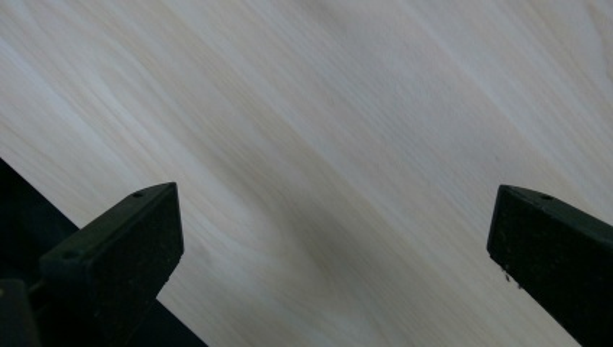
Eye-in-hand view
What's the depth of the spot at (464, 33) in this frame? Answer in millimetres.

That's 155 millimetres.

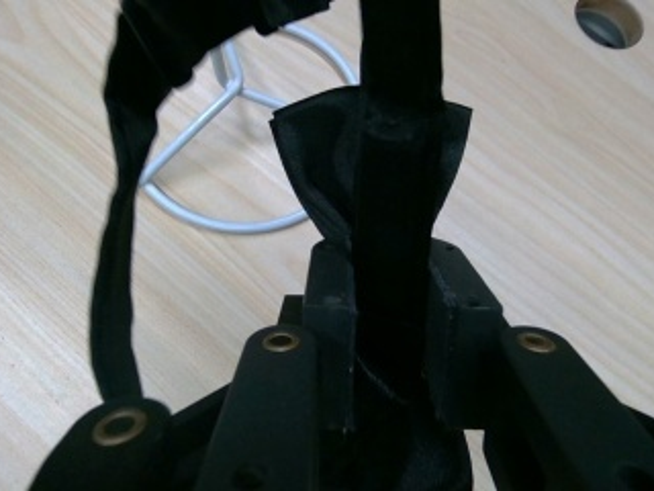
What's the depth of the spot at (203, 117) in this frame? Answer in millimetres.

That's 222 millimetres.

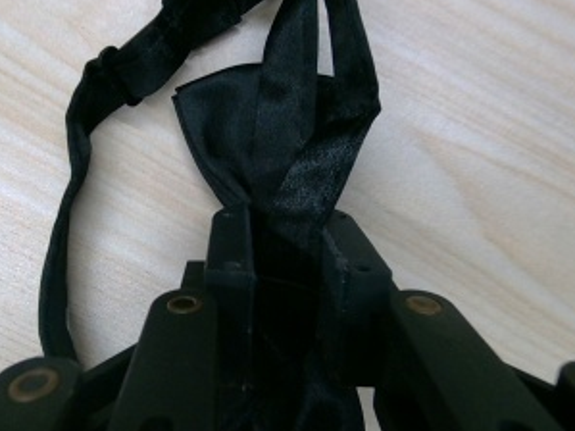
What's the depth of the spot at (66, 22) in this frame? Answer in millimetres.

That's 108 millimetres.

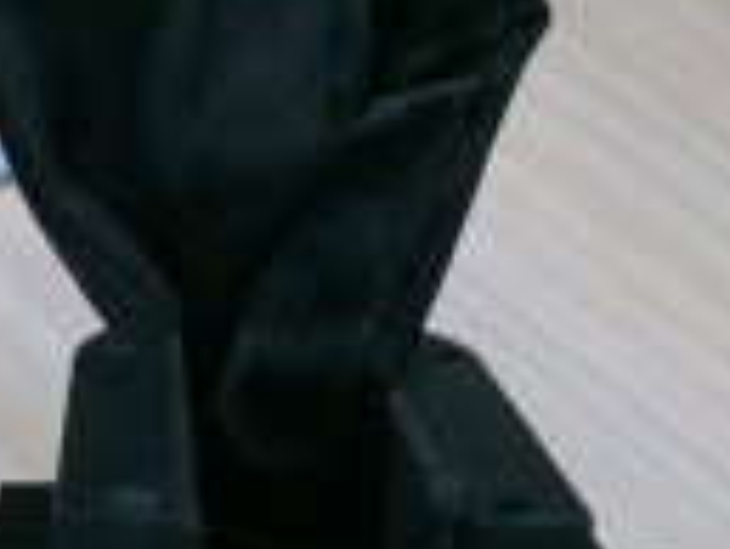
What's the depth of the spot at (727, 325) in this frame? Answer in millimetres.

That's 293 millimetres.

